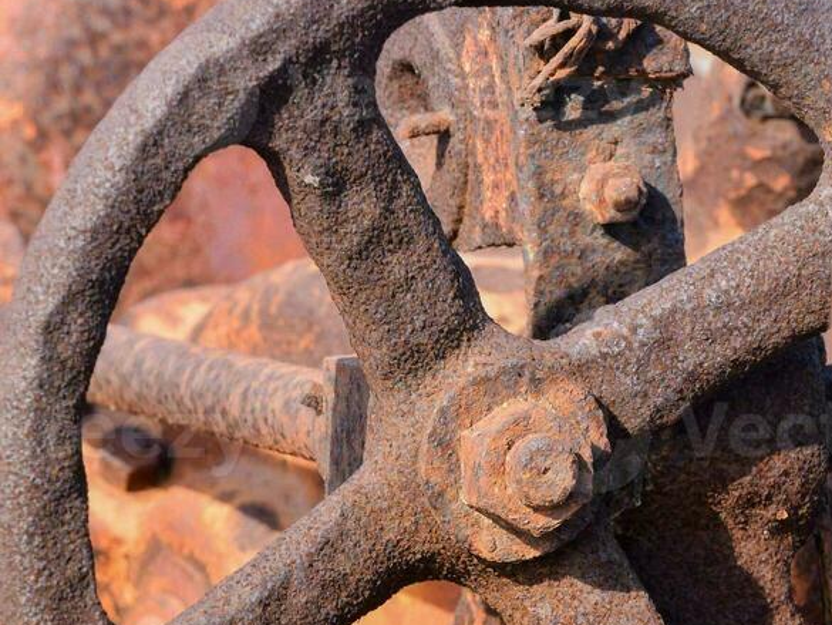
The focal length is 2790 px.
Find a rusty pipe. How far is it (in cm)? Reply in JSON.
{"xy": [211, 392], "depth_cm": 98.7}
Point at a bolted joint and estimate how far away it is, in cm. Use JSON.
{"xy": [526, 467], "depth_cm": 74.1}
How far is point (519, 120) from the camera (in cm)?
81.6
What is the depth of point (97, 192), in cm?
70.6
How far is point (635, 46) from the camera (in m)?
0.807
